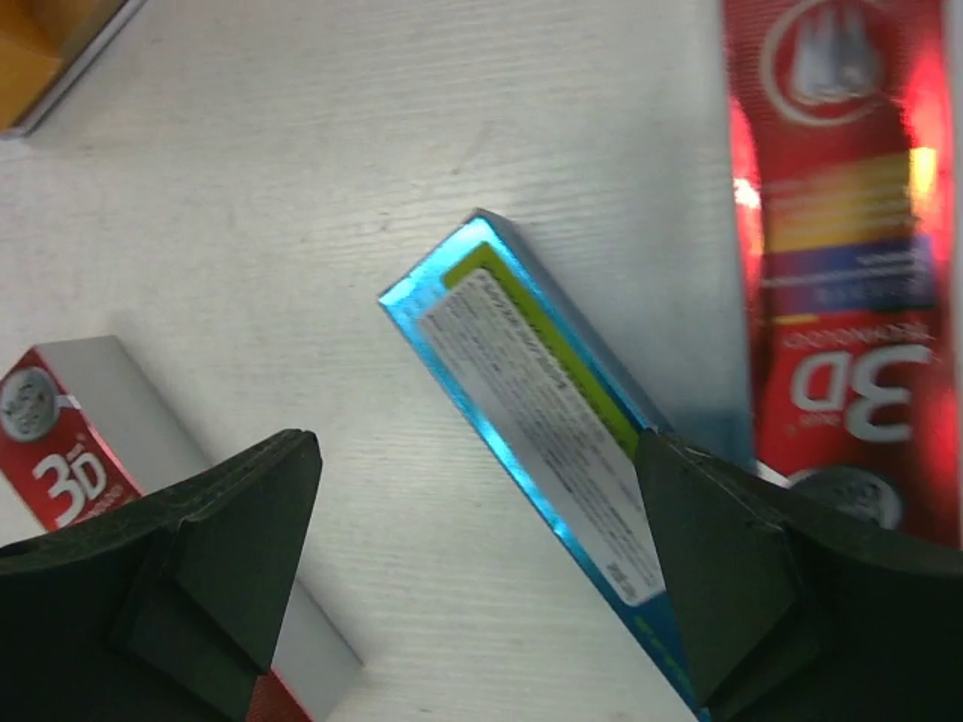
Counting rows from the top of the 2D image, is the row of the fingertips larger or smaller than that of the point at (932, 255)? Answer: Larger.
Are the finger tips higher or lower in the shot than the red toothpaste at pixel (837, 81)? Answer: Lower.
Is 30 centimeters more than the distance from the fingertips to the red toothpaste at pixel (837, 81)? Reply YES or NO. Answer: YES.
